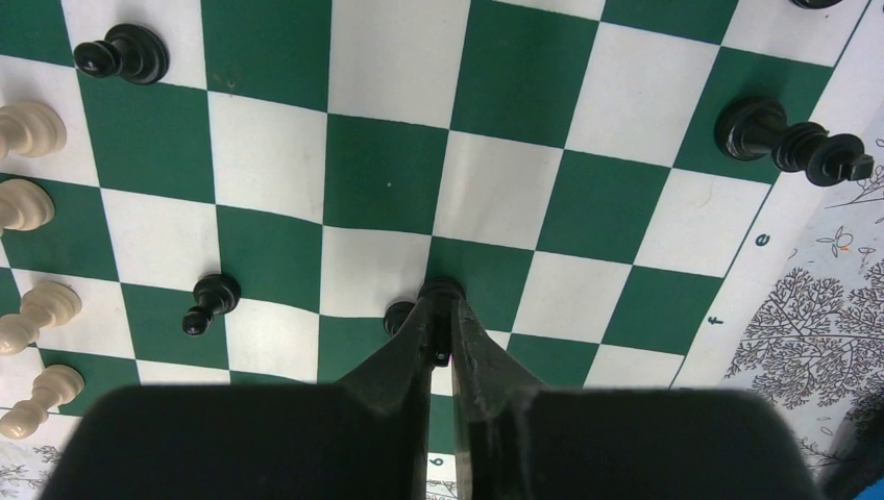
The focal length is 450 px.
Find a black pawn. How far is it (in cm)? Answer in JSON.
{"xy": [127, 56], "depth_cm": 11.7}
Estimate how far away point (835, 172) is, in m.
0.11
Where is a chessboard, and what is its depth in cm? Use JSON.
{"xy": [369, 146], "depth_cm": 14.1}
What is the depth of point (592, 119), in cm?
13.9
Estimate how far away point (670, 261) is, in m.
0.16
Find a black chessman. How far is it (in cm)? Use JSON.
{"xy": [756, 134], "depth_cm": 12.9}
